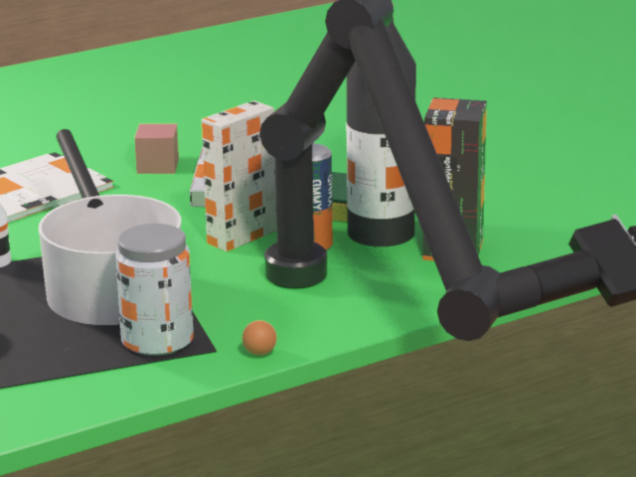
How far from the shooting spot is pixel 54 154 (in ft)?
8.75

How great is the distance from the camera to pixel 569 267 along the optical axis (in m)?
1.99

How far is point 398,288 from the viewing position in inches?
89.77

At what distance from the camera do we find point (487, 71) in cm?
298.6

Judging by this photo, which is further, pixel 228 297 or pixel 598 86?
pixel 598 86

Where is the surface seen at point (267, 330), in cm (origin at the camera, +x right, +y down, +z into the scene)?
(-5.7, 10.4, 211.1)

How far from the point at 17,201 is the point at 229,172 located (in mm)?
343

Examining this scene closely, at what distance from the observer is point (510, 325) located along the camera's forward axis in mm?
3651

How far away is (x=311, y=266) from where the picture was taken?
227.2cm

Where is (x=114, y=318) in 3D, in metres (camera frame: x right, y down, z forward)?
(-0.240, 0.094, 2.195)

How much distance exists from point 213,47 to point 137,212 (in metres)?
0.85

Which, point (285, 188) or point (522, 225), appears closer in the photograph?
point (285, 188)

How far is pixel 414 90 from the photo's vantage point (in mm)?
2333

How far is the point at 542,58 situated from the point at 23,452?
1377 millimetres

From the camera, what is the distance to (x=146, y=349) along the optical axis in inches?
83.38

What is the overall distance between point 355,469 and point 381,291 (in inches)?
37.95

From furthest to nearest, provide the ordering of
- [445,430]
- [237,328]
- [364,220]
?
1. [445,430]
2. [364,220]
3. [237,328]
